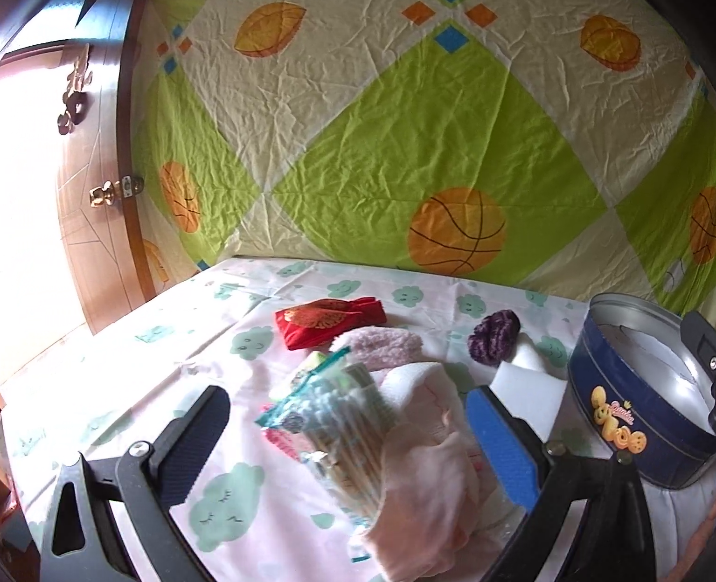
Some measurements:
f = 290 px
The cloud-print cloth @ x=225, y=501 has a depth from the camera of 130 mm.
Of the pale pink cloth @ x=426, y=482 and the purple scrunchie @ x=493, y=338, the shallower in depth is the pale pink cloth.
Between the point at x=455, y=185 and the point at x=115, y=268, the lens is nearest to the point at x=455, y=185.
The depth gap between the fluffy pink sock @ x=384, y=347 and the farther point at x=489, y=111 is 89 mm.
